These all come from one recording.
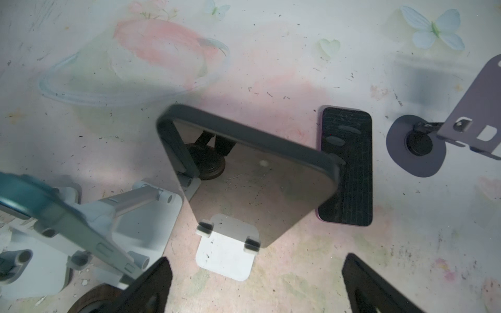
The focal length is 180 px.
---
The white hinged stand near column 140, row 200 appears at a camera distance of 6.8 inches.
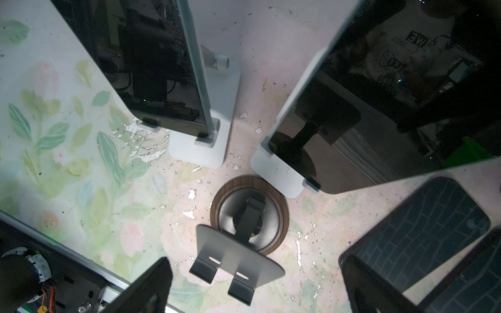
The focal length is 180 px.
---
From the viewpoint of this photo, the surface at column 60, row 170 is 9.1 inches away.
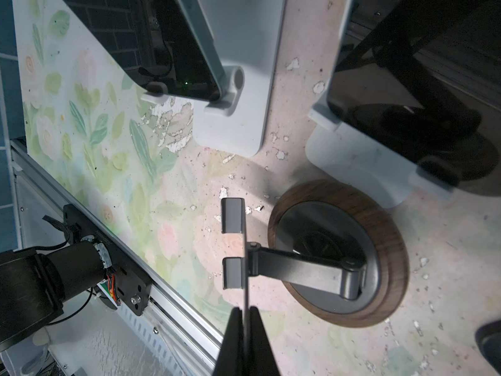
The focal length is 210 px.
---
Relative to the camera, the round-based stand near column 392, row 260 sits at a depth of 4.7 inches.
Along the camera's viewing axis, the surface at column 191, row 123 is 7.7 inches out.
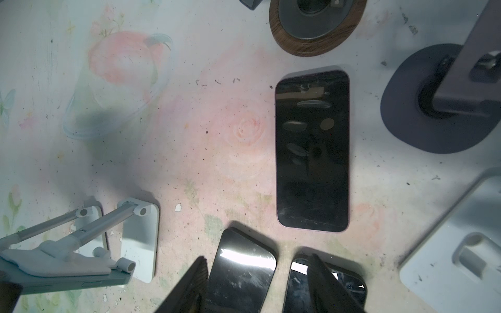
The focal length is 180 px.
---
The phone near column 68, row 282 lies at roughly 6.2 inches from the camera.
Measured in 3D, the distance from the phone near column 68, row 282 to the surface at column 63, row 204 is 10.5 inches.
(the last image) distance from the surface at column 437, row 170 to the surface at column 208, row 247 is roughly 9.9 inches
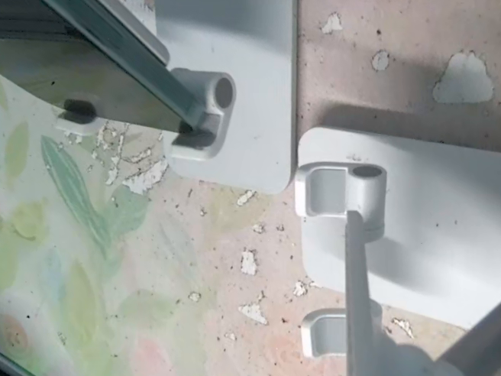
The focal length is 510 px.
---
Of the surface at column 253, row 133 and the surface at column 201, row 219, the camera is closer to the surface at column 253, row 133.
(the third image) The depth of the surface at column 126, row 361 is 14.1 inches.
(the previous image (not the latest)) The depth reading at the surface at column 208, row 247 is 9.0 inches.
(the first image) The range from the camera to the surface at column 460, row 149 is 10.1 inches.
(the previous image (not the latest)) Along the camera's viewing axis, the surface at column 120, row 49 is 11.0 inches out.
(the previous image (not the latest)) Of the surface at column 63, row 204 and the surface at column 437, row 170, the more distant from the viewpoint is the surface at column 63, row 204.
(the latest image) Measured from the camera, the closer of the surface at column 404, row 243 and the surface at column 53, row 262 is the surface at column 404, row 243.
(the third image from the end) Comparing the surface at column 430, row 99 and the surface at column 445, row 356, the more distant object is the surface at column 445, row 356.
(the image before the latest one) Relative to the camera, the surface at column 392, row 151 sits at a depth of 6.4 inches.
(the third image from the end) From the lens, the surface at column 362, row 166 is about 5.4 inches away.
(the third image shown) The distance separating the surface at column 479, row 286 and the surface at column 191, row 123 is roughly 9.0 inches.
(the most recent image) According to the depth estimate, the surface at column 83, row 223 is 12.1 inches from the camera.
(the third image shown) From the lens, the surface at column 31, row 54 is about 11.8 inches away.
